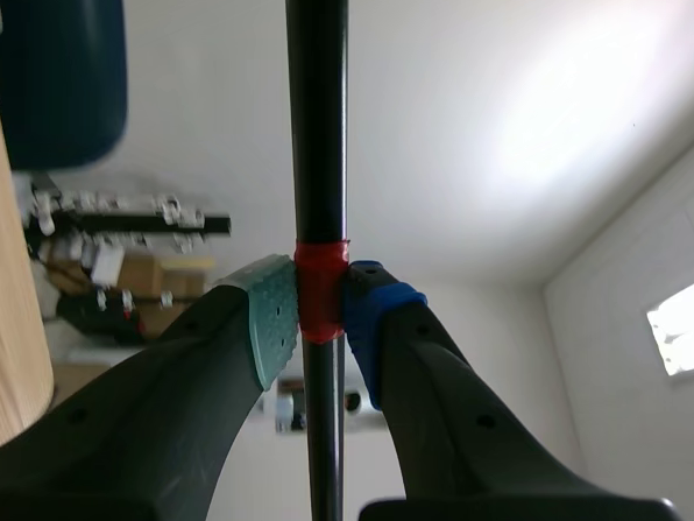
<question>Check if the spot at pixel (x=268, y=413) is closer to camera than the spot at pixel (x=101, y=44).
A) No
B) Yes</question>
<answer>A)</answer>
<question>How far back from the lens is the spot at pixel (x=61, y=198)?
A) 3.67m
B) 5.25m
C) 1.80m
D) 2.57m</question>
<answer>C)</answer>
<question>how far away is the spot at pixel (x=101, y=44) from the spot at pixel (x=268, y=413)
A) 2.14m
B) 10.08m
C) 4.65m
D) 0.99m</question>
<answer>A)</answer>
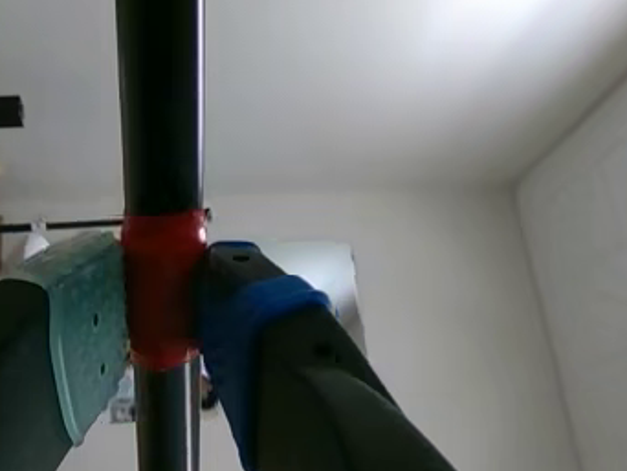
<question>How far back from the lens is the spot at pixel (x=99, y=198)?
A) 4.42m
B) 2.65m
C) 7.37m
D) 12.30m</question>
<answer>B)</answer>
<question>how far away is the spot at pixel (x=99, y=198) from the spot at pixel (x=363, y=284)
A) 1.06m
B) 0.51m</question>
<answer>A)</answer>
